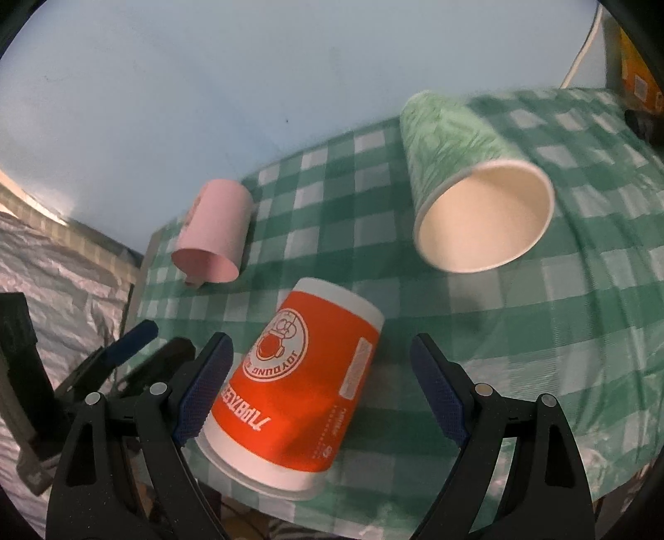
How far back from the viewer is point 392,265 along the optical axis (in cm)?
18.2

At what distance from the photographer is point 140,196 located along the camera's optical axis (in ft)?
1.218

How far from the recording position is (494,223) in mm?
144

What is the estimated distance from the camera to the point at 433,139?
118mm

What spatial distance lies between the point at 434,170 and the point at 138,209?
515 mm

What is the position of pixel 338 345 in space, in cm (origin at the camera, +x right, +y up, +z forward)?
(0.8, -3.7, 12.1)

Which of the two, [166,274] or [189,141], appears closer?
[189,141]

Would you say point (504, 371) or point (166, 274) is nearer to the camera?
point (504, 371)

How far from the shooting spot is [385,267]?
0.184m

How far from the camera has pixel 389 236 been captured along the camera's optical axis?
19.2 cm

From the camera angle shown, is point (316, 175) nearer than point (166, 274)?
Yes

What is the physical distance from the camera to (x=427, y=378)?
9.0 centimetres

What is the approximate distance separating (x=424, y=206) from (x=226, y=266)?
220 millimetres

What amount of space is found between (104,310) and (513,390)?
0.756 metres

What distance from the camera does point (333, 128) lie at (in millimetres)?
277

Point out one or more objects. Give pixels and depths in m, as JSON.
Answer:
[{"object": "orange cup", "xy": [299, 390], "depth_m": 0.107}, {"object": "green cup", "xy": [477, 187], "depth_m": 0.158}, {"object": "pink mug", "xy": [216, 232], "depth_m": 0.222}]

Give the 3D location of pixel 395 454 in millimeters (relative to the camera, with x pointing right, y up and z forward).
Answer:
(45, -115, 124)

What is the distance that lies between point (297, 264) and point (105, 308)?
59.2cm
